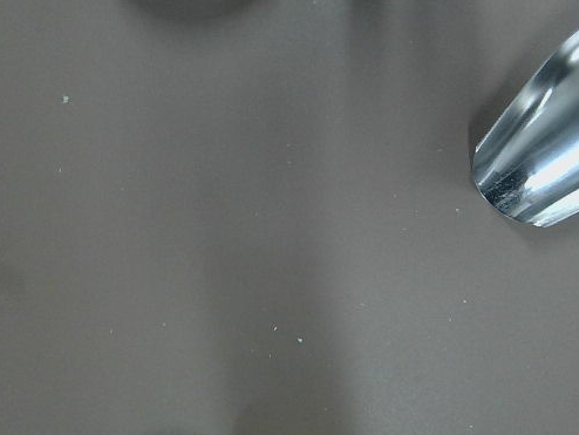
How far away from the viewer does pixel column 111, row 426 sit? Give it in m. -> Roughly 0.407 m from the viewpoint.
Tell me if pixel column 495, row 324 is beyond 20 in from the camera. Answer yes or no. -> no
